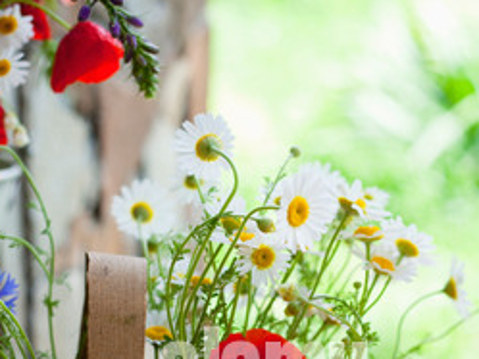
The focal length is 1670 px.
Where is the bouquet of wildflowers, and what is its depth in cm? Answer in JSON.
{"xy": [268, 333], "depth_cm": 97.5}
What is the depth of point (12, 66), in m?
1.08
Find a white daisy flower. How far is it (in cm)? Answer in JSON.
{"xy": [304, 208], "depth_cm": 97.3}
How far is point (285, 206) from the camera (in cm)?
96.8
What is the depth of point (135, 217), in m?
1.07
